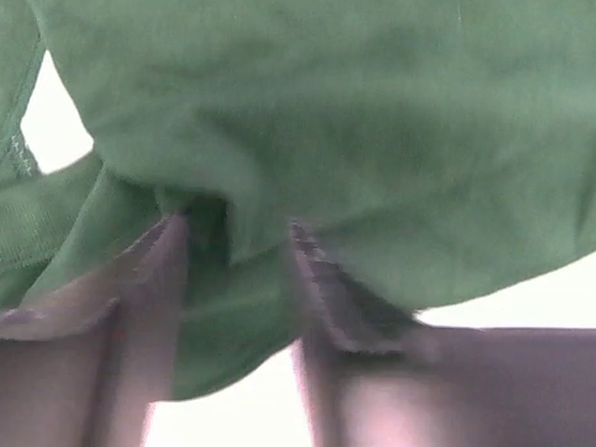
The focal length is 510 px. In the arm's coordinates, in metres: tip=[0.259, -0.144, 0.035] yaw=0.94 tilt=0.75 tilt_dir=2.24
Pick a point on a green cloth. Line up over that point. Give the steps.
Green cloth: at (404, 50)
Going straight down, the gripper lands at: (232, 226)
Gap right in the image ≈ 0.057 m
Gap up in the image ≈ 0.052 m
Image right, in the arm's axes = (cos(yaw), sin(yaw)) = (cos(0.94), sin(0.94)) = (0.590, 0.808)
Image up, in the arm's axes = (-sin(yaw), cos(yaw)) = (-0.808, 0.590)
Move = gap right × image right + gap up × image up = 0.057 × (0.590, 0.808) + 0.052 × (-0.808, 0.590) = (-0.008, 0.077) m
Goal = tip + move = (0.259, -0.144) + (-0.008, 0.077) = (0.251, -0.067) m
Distance to move = √((-0.008)² + 0.077²) = 0.077 m
Lined up before moving (within 0.02 m)? 0.077 ≥ 0.02, so no
